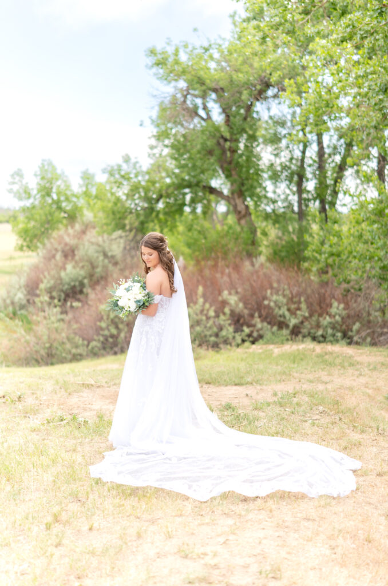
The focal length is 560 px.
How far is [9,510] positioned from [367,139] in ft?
36.6

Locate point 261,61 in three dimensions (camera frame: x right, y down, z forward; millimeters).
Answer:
(2256, -7768, 18750)

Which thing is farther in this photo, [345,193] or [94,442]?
[345,193]

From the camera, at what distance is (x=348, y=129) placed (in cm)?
1378

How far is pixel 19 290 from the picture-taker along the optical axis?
23.5m

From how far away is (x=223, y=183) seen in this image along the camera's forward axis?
26.0 metres

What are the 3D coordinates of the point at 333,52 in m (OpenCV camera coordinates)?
(2.71, -4.66, 10.82)

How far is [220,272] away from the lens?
17859 millimetres

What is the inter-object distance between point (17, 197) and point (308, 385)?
41204 mm

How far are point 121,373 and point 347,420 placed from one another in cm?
518

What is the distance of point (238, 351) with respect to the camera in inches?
540

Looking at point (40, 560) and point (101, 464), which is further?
point (101, 464)

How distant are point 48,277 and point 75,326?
5.25m

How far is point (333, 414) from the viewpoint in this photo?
778cm

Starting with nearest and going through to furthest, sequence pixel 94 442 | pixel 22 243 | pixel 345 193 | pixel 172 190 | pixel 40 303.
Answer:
pixel 94 442, pixel 345 193, pixel 40 303, pixel 172 190, pixel 22 243

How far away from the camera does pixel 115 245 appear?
23547 mm

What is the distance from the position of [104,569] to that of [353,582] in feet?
5.40

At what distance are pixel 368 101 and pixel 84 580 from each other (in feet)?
30.1

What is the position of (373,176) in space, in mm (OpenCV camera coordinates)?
(4006, -2600, 12477)

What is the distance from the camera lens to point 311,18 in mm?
12336

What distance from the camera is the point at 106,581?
11.9 feet

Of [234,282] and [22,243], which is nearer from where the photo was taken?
[234,282]

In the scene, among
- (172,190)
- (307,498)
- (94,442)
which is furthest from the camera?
(172,190)
